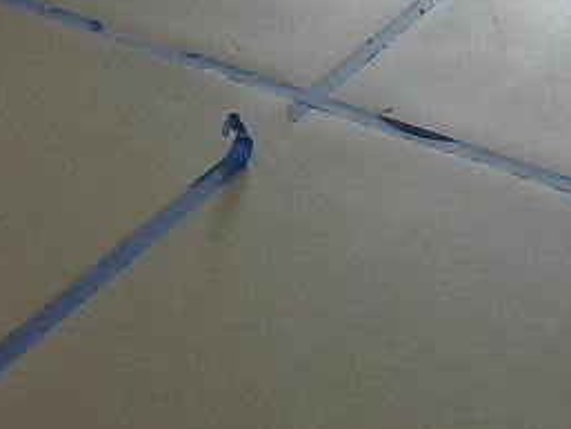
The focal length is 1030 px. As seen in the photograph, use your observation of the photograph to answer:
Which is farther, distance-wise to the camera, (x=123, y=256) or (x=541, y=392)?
(x=123, y=256)

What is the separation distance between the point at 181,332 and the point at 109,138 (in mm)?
132

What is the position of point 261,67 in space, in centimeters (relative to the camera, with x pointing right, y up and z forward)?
(-1.2, 7.4, 52.1)

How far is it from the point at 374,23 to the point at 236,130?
0.131 meters

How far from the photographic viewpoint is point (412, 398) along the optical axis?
0.342 meters

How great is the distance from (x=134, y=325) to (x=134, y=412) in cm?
4.1

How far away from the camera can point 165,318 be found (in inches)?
14.87

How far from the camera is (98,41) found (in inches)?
21.58

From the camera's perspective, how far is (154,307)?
15.05 inches

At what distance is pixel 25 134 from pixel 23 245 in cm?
8.2

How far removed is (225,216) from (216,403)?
0.100m

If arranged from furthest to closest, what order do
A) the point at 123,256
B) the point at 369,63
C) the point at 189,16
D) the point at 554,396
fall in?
the point at 189,16, the point at 369,63, the point at 123,256, the point at 554,396

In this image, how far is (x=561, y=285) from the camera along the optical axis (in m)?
0.384

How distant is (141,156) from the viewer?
0.460 m

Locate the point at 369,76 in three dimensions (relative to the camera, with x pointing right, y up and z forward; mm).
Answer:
(42, 69, 513)

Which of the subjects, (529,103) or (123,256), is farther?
(529,103)

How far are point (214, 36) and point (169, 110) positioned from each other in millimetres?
74

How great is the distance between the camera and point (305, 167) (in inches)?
17.74

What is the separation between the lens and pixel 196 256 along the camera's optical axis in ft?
1.327

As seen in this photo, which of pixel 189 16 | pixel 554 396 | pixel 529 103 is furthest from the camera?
pixel 189 16

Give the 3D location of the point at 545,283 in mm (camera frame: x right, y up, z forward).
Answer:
(98, -26, 386)

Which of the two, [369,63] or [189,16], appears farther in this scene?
[189,16]

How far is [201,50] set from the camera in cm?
53.7
